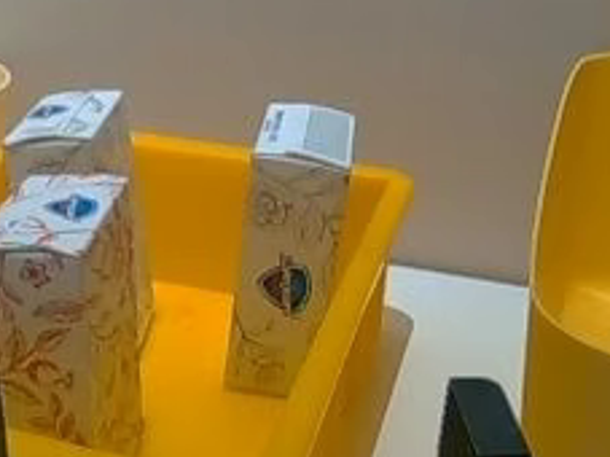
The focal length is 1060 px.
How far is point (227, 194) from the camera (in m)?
0.471
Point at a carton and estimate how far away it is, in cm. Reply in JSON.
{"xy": [302, 159], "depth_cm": 37.0}
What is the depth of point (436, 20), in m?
0.487
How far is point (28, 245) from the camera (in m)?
0.295
